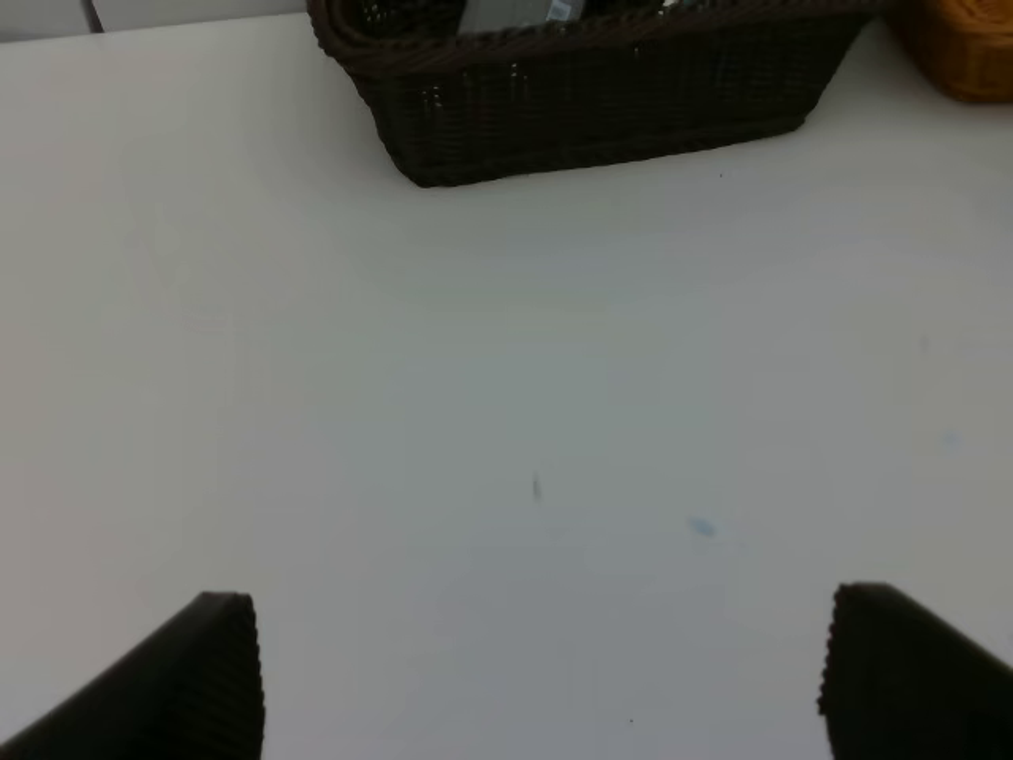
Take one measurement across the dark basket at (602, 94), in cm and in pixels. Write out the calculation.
Actual size ≈ 25.9 cm
Edge pixels: (360, 94), (822, 94)
Size in pixels = 822 - 360 = 462 px
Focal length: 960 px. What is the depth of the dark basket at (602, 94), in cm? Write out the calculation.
Distance from the camera = focal length × actual size / size in pixels = 960 × 25.9 / 462 = 53.8 cm
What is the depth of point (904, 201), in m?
0.564
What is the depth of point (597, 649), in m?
0.391
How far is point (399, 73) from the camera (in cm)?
47.1
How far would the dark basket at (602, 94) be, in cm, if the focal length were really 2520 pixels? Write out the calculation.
Distance from the camera = focal length × actual size / size in pixels = 2520 × 25.9 / 462 = 141.3 cm
